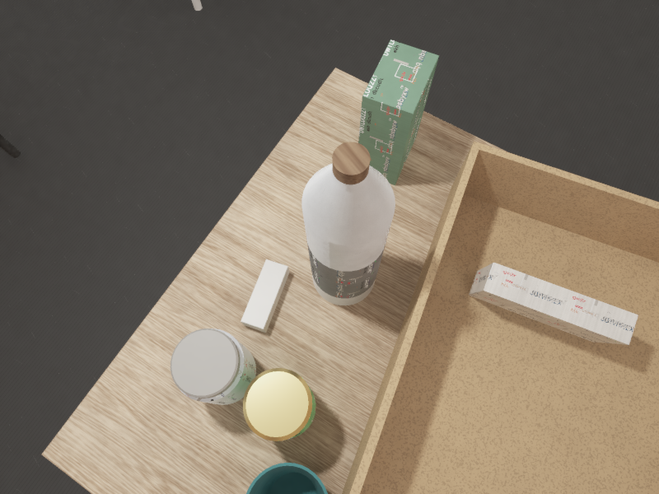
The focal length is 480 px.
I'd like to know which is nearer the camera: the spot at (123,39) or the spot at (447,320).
The spot at (447,320)
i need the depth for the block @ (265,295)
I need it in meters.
Roughly 0.630 m
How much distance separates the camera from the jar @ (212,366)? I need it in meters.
Roughly 0.512 m
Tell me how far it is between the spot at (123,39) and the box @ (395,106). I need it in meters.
Roughly 1.443 m
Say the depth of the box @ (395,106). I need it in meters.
Roughly 0.551 m
